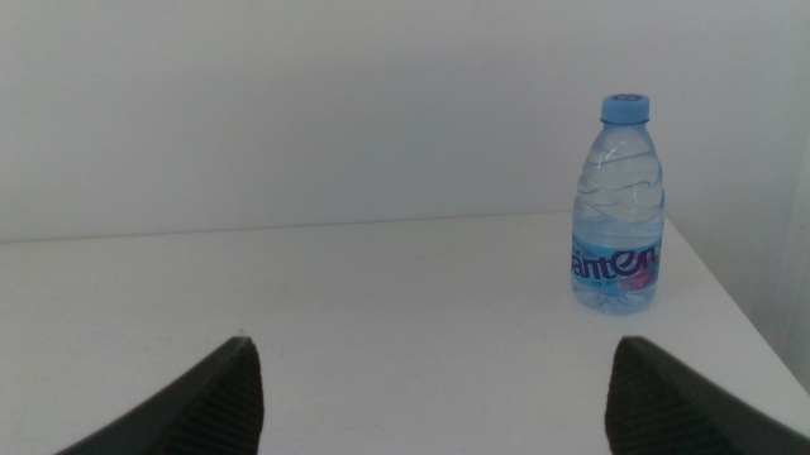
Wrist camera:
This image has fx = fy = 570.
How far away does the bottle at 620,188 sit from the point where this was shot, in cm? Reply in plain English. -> The range from the camera to the bottle at 620,188 is 41.3 cm.
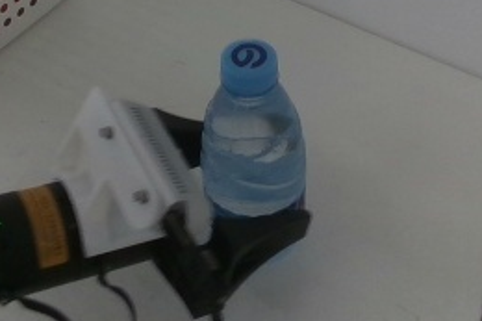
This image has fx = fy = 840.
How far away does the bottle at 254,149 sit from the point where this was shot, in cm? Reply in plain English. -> The range from the camera to the bottle at 254,149 is 46.3 cm.
